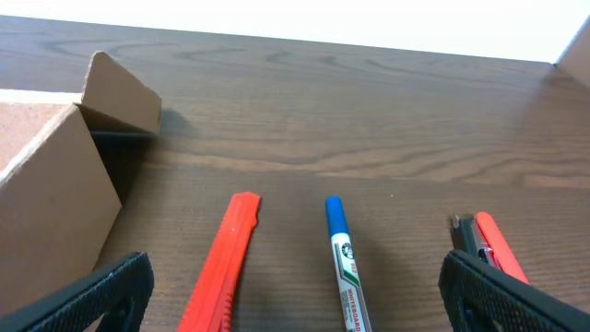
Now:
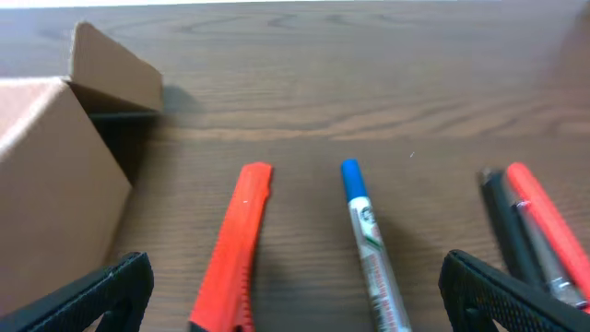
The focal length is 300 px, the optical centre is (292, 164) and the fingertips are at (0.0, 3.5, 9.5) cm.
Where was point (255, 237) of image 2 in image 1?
[240, 265]
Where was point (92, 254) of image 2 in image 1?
[80, 268]
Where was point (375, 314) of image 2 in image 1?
out of view
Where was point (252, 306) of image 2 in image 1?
out of view
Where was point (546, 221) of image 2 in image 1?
[506, 268]
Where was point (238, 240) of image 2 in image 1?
[224, 267]
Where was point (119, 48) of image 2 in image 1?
[128, 75]
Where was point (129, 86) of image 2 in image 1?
[132, 109]
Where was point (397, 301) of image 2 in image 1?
out of view
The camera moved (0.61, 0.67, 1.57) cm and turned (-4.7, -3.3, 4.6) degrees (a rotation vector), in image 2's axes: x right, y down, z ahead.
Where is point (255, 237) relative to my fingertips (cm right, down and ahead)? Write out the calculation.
In image 1: (240, 265)
Lens distortion: small
Corrected for the turn = (240, 265) rotated by (4.7, 3.3, -4.6) degrees = (266, 241)
Shift in x = 266 − 255 = 11 px
Pixels from centre = 266 − 292 = -26 px
Depth = (focal length × move right − pixels from centre × move ahead) ÷ shift = (300 × 0.61 − (-26) × 1.57) ÷ 11 = (183 − (-40.82)) ÷ 11 = 223.82 ÷ 11 = 20.3 cm
Right of the camera = (x − centre x) × depth ÷ focal length = (255 − 292) × 20.3 ÷ 300 = -2.5 cm
Down from the camera = (y − centre y) × depth ÷ focal length = (237 − 164) × 20.3 ÷ 300 = 4.9 cm
Offset = (right, down, depth) − fingertips = (-2.5, 4.9, 20.3) − (0.0, 3.5, 9.5) = (-2.5, 1.4, 10.8) cm
If I closed now, would that point be between the fingertips? no
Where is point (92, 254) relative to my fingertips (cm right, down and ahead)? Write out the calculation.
In image 1: (80, 268)
Lens distortion: small
Corrected for the turn = (80, 268) rotated by (4.7, 3.3, -4.6) degrees = (117, 253)
Shift in x = 117 − 92 = 25 px
Pixels from centre = 117 − 292 = -175 px
Depth = (focal length × move right − pixels from centre × move ahead) ÷ shift = (300 × 0.61 − (-175) × 1.57) ÷ 25 = (183 − (-274.75)) ÷ 25 = 457.75 ÷ 25 = 18.3 cm
Right of the camera = (x − centre x) × depth ÷ focal length = (92 − 292) × 18.3 ÷ 300 = -12.2 cm
Down from the camera = (y − centre y) × depth ÷ focal length = (254 − 164) × 18.3 ÷ 300 = 5.5 cm
Offset = (right, down, depth) − fingertips = (-12.2, 5.5, 18.3) − (0.0, 3.5, 9.5) = (-12.2, 2.0, 8.8) cm
If I closed now, would that point be between the fingertips? no
